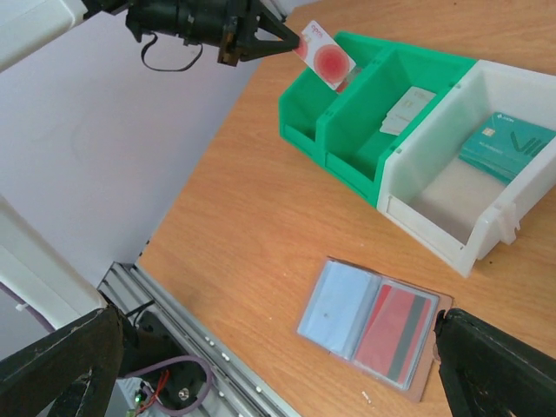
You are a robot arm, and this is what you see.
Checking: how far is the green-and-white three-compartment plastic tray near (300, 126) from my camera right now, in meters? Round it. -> 0.57 meters
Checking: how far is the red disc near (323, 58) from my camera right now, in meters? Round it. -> 0.46 meters
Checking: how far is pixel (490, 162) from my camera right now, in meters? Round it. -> 0.35 meters
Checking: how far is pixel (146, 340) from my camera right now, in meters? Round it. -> 0.48 meters
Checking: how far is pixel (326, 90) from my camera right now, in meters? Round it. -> 0.56 meters
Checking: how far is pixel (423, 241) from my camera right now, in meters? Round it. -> 0.34 meters
